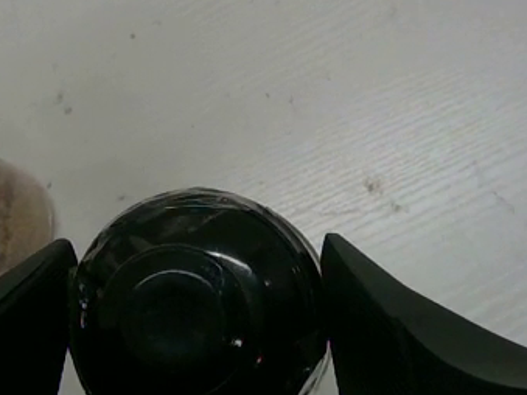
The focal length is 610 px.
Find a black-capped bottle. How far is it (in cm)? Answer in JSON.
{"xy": [201, 338], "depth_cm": 11.5}
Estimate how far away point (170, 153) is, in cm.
27.3
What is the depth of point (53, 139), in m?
0.284
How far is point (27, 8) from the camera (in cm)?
30.4
